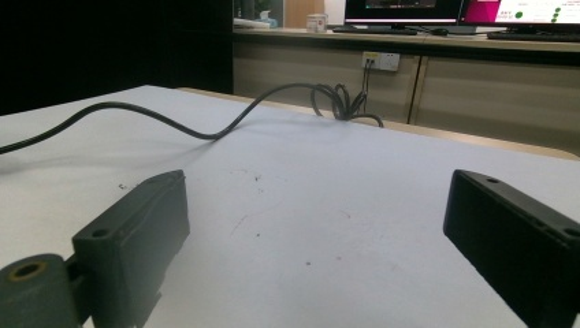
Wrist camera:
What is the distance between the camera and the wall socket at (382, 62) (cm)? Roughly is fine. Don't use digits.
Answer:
one hundred forty-one centimetres
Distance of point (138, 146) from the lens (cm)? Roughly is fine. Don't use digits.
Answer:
thirty-seven centimetres
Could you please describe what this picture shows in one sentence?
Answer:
Two dark gripper fingers reach over a white surface with a black cable running across it, and there are desks and monitors in the background.
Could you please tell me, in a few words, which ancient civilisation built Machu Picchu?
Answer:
The Inca civilisation
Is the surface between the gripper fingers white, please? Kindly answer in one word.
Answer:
Yes
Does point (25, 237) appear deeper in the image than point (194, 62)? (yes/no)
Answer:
no
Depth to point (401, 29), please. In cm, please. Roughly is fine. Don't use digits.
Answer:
one hundred forty-seven centimetres
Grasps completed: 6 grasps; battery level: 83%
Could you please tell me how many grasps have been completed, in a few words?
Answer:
6 grasps
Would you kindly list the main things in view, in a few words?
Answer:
Gripper fingers, white surface, black cable, socket, monitors.
